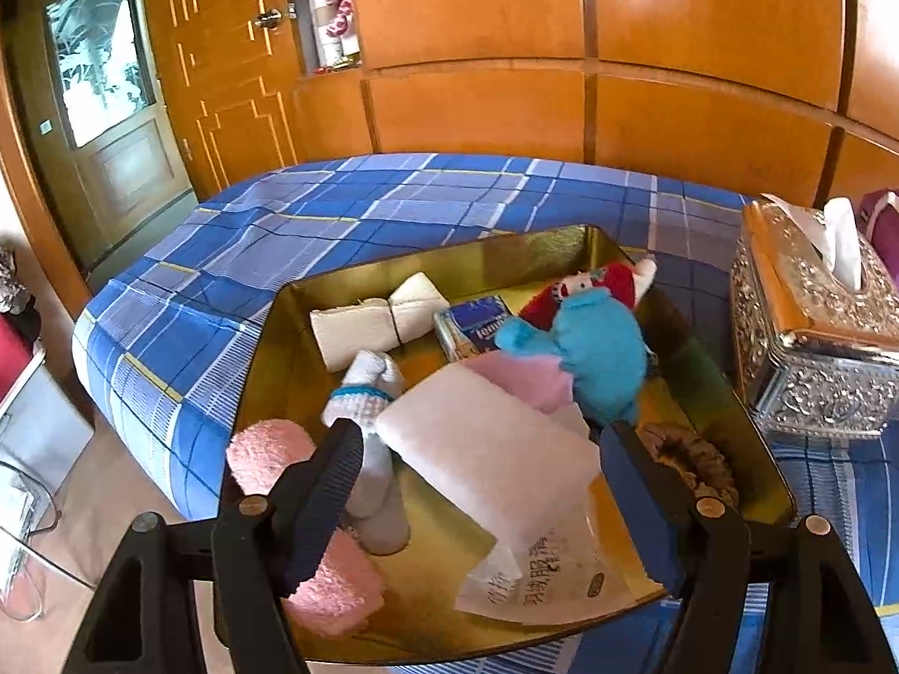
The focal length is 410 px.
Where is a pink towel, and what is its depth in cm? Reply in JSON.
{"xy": [536, 380], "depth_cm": 21.9}
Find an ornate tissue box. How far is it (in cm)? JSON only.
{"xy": [798, 309], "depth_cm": 16.7}
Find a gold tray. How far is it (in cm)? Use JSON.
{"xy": [419, 626], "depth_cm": 15.7}
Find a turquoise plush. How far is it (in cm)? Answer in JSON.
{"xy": [594, 335], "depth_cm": 21.9}
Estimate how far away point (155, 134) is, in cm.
213.1
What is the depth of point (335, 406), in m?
0.210
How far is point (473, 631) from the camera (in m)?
0.155
